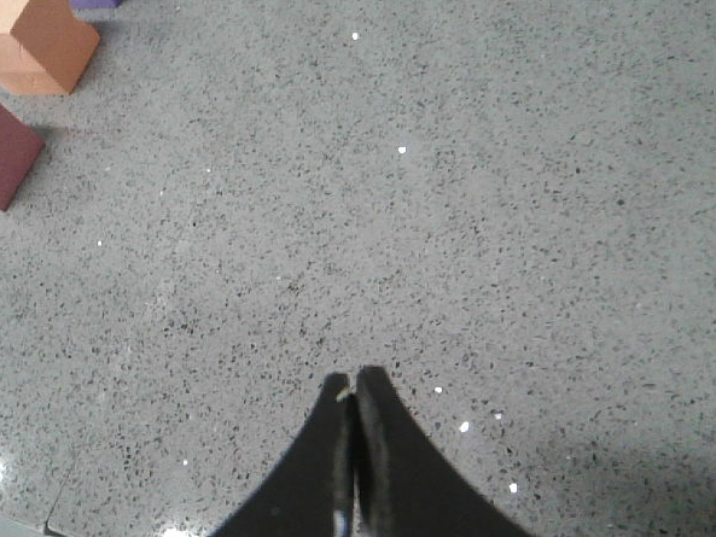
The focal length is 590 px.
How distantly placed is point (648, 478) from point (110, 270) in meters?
0.304

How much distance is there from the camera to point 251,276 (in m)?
0.331

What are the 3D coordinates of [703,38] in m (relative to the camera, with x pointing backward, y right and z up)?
(-0.318, 0.186, 0.124)

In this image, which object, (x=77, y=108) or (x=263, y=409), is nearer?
(x=263, y=409)

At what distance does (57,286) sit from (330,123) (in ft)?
0.646

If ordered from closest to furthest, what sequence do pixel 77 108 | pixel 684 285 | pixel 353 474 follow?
pixel 353 474 → pixel 684 285 → pixel 77 108

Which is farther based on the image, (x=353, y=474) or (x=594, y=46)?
(x=594, y=46)

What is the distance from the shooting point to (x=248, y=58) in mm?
417

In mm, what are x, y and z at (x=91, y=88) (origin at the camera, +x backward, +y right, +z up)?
(-455, -205, 138)

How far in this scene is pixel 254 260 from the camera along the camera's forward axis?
335 millimetres

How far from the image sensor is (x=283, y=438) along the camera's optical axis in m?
0.282

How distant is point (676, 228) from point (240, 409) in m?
0.224

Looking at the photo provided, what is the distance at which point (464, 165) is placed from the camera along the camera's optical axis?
1.064 ft

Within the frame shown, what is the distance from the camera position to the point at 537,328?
0.271m

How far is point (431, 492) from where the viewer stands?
7.3 centimetres

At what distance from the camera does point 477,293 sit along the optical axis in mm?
287

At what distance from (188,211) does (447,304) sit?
0.176 m

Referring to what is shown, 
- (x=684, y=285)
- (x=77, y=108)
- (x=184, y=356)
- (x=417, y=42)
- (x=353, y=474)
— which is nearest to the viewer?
(x=353, y=474)

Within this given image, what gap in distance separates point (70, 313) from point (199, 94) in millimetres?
171

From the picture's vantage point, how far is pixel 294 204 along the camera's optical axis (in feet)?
1.134

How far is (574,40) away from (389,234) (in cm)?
16.0

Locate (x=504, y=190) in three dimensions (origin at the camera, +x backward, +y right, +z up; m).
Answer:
(-0.310, 0.077, 0.041)

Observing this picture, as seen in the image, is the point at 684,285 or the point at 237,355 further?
the point at 237,355
